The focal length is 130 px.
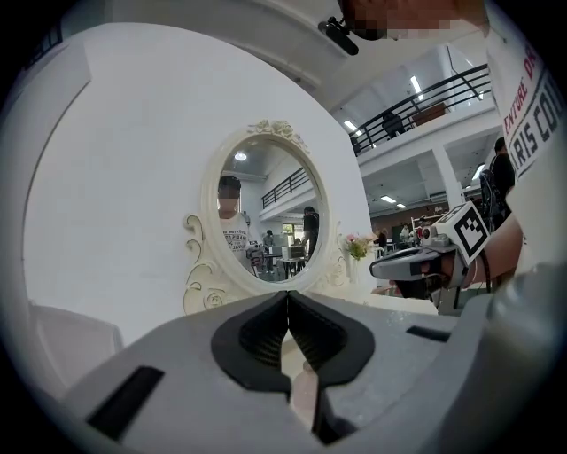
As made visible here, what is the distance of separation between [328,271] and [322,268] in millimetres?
51

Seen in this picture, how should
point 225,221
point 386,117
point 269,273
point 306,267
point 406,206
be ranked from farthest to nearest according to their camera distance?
point 406,206 > point 386,117 > point 306,267 > point 269,273 > point 225,221

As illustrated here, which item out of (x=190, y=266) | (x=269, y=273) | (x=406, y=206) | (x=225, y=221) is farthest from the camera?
(x=406, y=206)

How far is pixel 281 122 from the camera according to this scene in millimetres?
500

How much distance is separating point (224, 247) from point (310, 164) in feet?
1.707

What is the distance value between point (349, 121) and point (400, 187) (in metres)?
2.970

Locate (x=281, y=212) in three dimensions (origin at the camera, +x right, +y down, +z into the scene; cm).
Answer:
(-1.5, -5.3, 51.9)

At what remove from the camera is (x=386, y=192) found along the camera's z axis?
394.4cm

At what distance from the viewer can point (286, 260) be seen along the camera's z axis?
489 millimetres

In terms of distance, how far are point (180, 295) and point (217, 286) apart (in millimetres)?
101

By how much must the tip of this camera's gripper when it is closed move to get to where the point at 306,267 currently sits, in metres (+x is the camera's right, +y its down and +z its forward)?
(0.082, 0.117, 0.422)

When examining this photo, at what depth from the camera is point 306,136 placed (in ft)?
2.079

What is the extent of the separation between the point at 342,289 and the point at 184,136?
0.895 metres

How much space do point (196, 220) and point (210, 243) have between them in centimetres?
7.1

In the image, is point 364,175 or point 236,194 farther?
point 364,175

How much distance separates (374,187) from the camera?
3.593 metres

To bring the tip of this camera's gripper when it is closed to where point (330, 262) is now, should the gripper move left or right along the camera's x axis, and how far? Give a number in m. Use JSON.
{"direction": "right", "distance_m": 0.193}

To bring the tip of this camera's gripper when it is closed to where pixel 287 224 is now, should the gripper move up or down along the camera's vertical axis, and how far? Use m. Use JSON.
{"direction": "up", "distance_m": 0.058}

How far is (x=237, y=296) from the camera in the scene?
1.140ft

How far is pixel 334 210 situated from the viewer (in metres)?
0.631

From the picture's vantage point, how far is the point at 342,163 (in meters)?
0.820

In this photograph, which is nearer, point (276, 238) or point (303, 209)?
point (276, 238)

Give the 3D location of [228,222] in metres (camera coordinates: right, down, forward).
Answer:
(-0.171, -0.011, 0.385)

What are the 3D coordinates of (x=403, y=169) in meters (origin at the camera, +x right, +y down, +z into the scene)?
(2.742, -1.301, 2.376)

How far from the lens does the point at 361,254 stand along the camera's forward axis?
60.9cm

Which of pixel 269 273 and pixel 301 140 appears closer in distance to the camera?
pixel 269 273

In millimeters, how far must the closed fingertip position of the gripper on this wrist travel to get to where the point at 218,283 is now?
302
